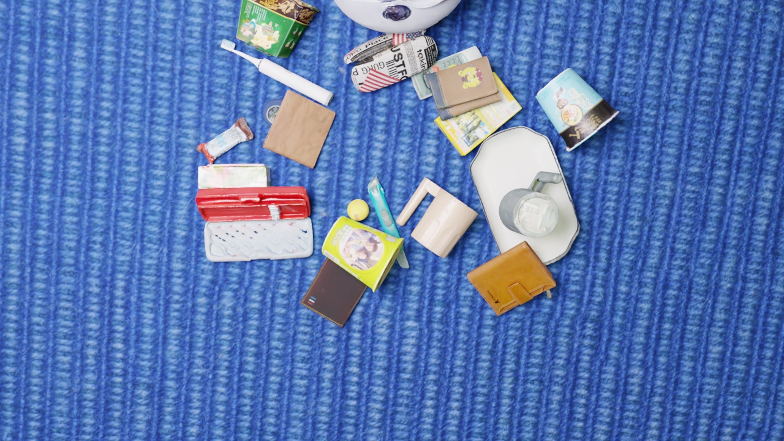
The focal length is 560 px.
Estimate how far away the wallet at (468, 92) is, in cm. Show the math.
Opposite edges: (433, 97), (493, 78)
Actual span ≈ 11.3 cm
Span in pixels = √((493 - 433)² + (97 - 78)²) = 63 px
Depth = focal length × actual span / span in pixels = 560 × 11.3 / 63 = 100.4 cm
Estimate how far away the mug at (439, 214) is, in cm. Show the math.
Opposite edges: (410, 198), (462, 235)
Actual span ≈ 11.9 cm
Span in pixels = √((462 - 410)² + (235 - 198)²) = 64 px
Depth = focal length × actual span / span in pixels = 560 × 11.9 / 64 = 104.1 cm
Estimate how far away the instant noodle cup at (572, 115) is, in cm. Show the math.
Opposite edges: (551, 79), (595, 133)
Actual span ≈ 12.5 cm
Span in pixels = √((595 - 551)² + (133 - 79)²) = 70 px
Depth = focal length × actual span / span in pixels = 560 × 12.5 / 70 = 100.0 cm
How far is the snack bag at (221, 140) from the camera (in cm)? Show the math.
Opposite edges: (204, 154), (248, 125)
Actual span ≈ 9.7 cm
Span in pixels = √((248 - 204)² + (154 - 125)²) = 53 px
Depth = focal length × actual span / span in pixels = 560 × 9.7 / 53 = 102.5 cm
